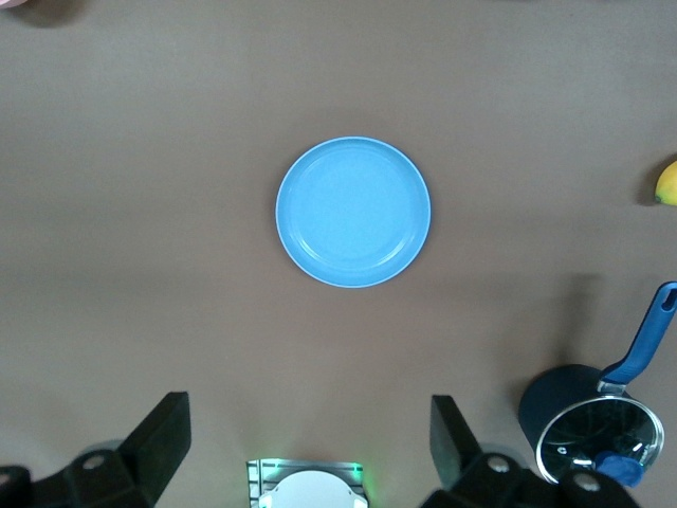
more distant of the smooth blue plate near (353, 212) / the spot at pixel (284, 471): The spot at pixel (284, 471)
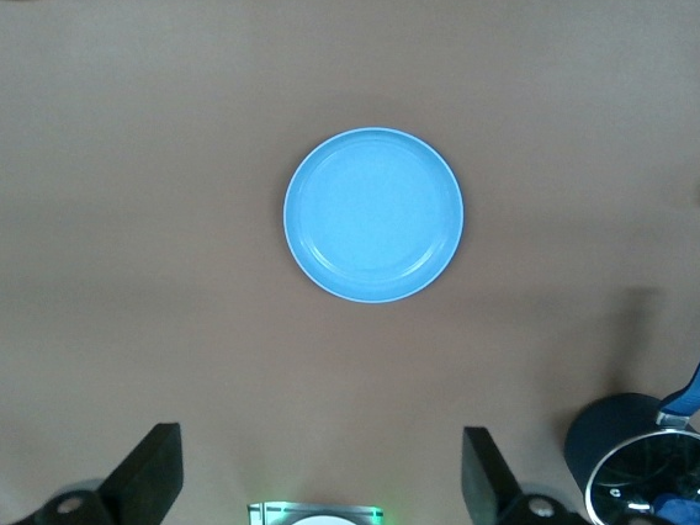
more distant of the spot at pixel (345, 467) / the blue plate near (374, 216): The spot at pixel (345, 467)
